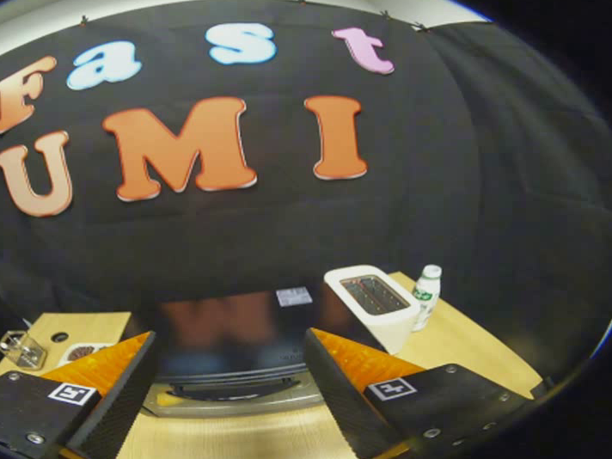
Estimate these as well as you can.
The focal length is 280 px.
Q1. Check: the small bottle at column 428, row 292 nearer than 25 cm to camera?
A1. No

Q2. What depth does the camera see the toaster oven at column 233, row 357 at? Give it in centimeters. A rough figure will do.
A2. Estimated at 32 cm.

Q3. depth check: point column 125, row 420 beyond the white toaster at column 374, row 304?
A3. No

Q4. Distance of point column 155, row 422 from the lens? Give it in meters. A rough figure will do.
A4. 0.32 m, roughly.

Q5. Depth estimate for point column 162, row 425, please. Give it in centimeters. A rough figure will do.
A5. The camera is 32 cm from point column 162, row 425.

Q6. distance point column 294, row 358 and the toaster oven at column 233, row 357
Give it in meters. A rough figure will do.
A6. approx 0.08 m

